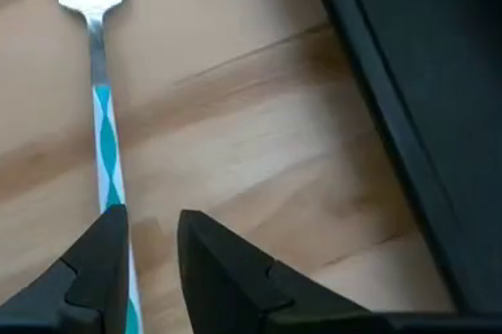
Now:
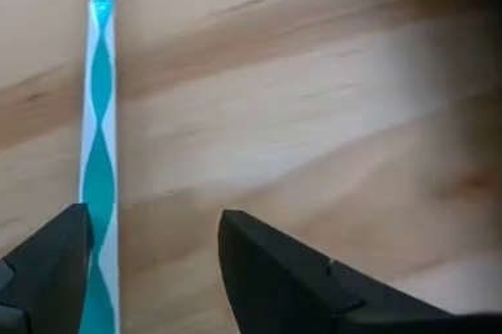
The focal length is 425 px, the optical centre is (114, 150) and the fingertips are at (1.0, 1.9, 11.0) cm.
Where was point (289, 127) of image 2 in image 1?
[227, 167]
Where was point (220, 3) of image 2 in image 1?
[174, 76]
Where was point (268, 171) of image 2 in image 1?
[212, 201]
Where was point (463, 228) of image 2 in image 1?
[361, 236]
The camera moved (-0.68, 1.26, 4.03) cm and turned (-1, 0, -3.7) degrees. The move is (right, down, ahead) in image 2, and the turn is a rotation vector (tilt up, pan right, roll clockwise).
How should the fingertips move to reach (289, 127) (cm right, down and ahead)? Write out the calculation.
Match in image 1: (227, 167)
Lens distortion: small
With the camera's turn undone = (227, 167) rotated by (1, 0, 3.7) degrees = (226, 167)
Shift in x = 226 − 289 = -63 px
Pixels from centre = 226 − 114 = 112 px
Depth = (focal length × move right − pixels from centre × move ahead) ÷ shift = (425 × (-0.68) − 112 × 4.03) ÷ (-63) = (-289 − 451.36) ÷ (-63) = -740.36 ÷ (-63) = 11.8 cm
Right of the camera = (x − centre x) × depth ÷ focal length = (289 − 114) × 11.8 ÷ 425 = 4.9 cm
Down from the camera = (y − centre y) × depth ÷ focal length = (127 − 150) × 11.8 ÷ 425 = -0.6 cm
Offset = (right, down, depth) − fingertips = (4.9, -0.6, 11.8) − (1.0, 1.9, 11.0) = (3.9, -2.5, 0.8) cm
Between the fingers? no
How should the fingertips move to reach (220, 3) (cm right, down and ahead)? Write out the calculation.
Match in image 1: (174, 76)
Lens distortion: small
With the camera's turn undone = (174, 76) rotated by (1, 0, 3.7) degrees = (179, 72)
Shift in y = 72 − 3 = 69 px
Pixels from centre = 72 − 150 = -78 px
Depth = (focal length × move down − pixels from centre × move ahead) ÷ shift = (425 × 1.26 − (-78) × 4.03) ÷ 69 = (535.5 − (-314.34)) ÷ 69 = 849.84 ÷ 69 = 12.3 cm
Right of the camera = (x − centre x) × depth ÷ focal length = (220 − 114) × 12.3 ÷ 425 = 3.1 cm
Down from the camera = (y − centre y) × depth ÷ focal length = (3 − 150) × 12.3 ÷ 425 = -4.3 cm
Offset = (right, down, depth) − fingertips = (3.1, -4.3, 12.3) − (1.0, 1.9, 11.0) = (2.1, -6.2, 1.3) cm
Between the fingers? no
